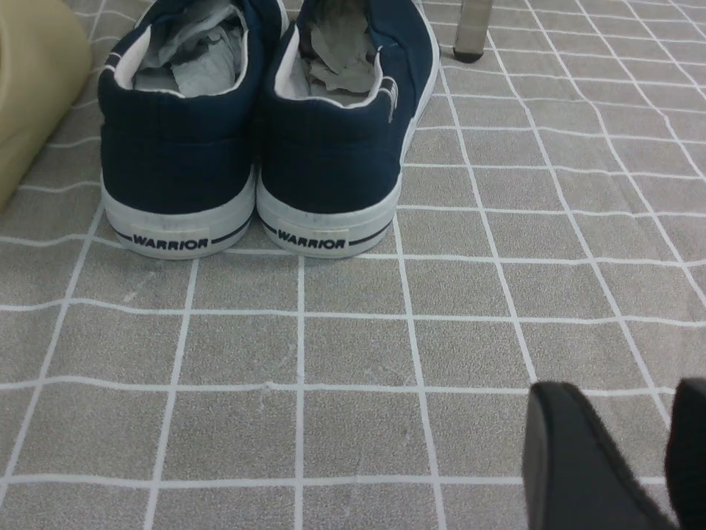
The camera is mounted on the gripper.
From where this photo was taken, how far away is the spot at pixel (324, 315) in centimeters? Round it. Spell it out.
thirty centimetres

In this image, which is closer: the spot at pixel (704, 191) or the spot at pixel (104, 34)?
the spot at pixel (704, 191)

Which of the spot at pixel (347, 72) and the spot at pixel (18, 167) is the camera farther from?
the spot at pixel (347, 72)

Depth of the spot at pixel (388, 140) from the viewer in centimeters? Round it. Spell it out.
thirty centimetres

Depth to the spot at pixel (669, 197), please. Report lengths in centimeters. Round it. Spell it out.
thirty-eight centimetres

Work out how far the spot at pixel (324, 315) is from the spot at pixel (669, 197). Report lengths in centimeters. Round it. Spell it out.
twenty-two centimetres

